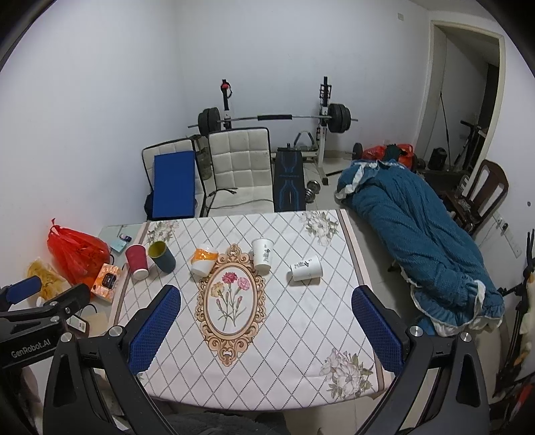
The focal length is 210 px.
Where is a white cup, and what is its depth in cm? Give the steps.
Position in the image: (305, 267)
Endpoints: (290, 271), (321, 266)
Apparent size = sqrt((321 - 290)^2 + (271 - 266)^2) = 31 px
Actual size ≈ 9.5 cm
Depth = focal length * actual size / apparent size = 210 * 9.5 / 31 = 64.4 cm
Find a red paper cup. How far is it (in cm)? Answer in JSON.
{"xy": [137, 260], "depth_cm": 62.9}
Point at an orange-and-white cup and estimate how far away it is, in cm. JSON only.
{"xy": [204, 261], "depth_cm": 62.8}
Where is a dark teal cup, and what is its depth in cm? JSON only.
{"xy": [162, 256], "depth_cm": 60.3}
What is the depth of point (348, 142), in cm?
238.7
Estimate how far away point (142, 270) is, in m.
0.62
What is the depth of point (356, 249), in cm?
70.2
